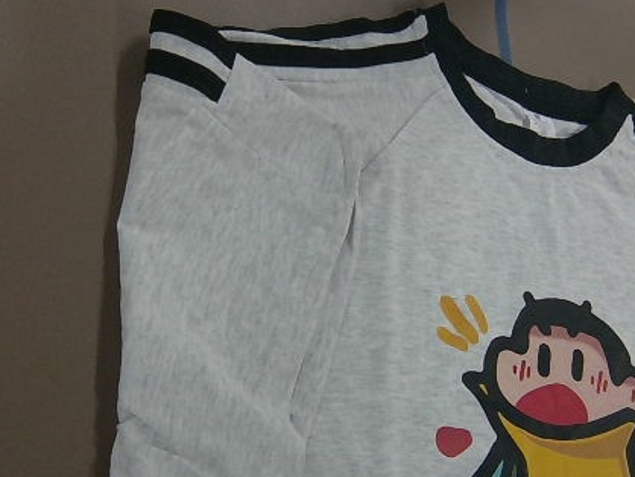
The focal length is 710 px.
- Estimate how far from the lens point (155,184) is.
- 332 mm.
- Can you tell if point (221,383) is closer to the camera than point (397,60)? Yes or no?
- Yes.
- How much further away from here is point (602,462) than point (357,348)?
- 55 mm.
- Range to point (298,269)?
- 354 mm.
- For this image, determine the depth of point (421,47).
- 445 mm.
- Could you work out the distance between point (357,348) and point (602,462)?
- 176 mm.
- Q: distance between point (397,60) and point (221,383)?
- 229 mm.
